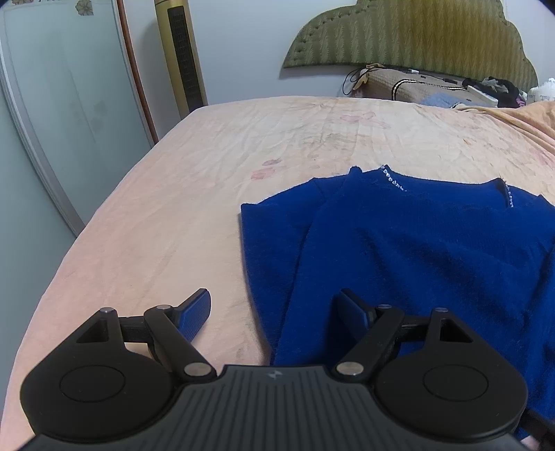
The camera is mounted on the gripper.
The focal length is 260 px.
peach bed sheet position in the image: [194, 194]
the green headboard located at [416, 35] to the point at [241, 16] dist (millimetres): 910
